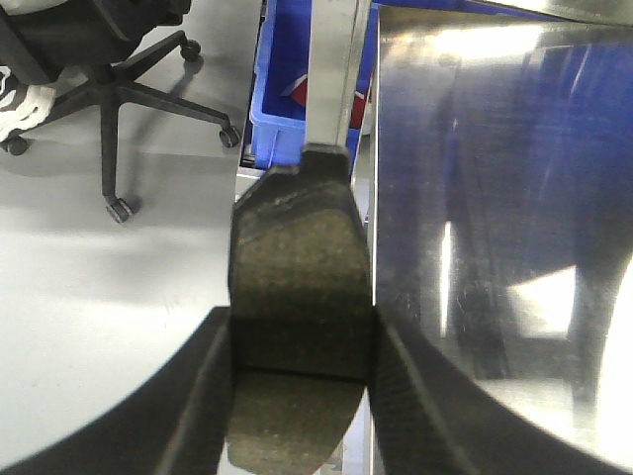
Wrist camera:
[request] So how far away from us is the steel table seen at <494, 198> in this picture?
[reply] 415 millimetres
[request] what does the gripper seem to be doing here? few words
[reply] holding a dark object
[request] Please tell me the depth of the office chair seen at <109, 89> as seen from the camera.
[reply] 1332 millimetres
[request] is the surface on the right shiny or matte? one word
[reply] shiny
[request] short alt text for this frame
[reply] wrist view beside a reflective metal surface
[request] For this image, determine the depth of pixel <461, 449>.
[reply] 64 millimetres
